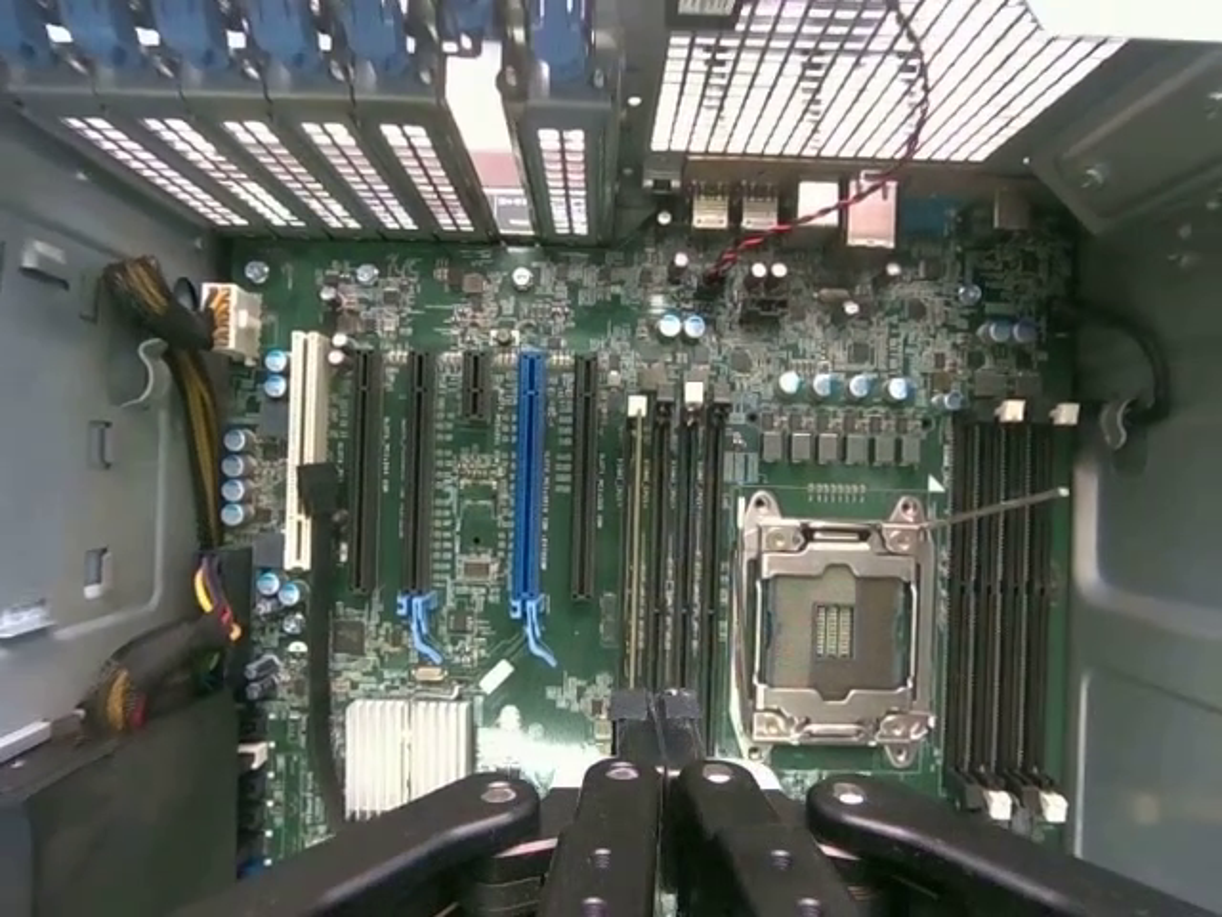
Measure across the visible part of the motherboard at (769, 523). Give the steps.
Physical span ≈ 31.5 cm
Edges: (232, 542), (1066, 513)
Span in pixels = √((1066 - 232)² + (542 - 513)²) = 835 px
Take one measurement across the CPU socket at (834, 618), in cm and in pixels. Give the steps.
Physical span ≈ 8.3 cm
Edges: (829, 743), (838, 520)
Span in pixels = √((838 - 829)² + (743 - 520)²) = 223 px
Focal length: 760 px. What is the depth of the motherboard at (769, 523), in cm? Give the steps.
Depth = focal length × physical span / span in pixels = 760 × 31.5 / 835 = 28.7 cm
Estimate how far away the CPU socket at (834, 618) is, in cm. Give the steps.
Depth = focal length × physical span / span in pixels = 760 × 8.3 / 223 = 28.3 cm
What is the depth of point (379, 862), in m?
0.084
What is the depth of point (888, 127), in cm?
22.4
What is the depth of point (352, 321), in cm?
28.0
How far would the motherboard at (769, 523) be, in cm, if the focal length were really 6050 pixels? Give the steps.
Depth = focal length × physical span / span in pixels = 6050 × 31.5 / 835 = 228.2 cm
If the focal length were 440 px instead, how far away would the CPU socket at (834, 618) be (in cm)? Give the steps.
Depth = focal length × physical span / span in pixels = 440 × 8.3 / 223 = 16.4 cm
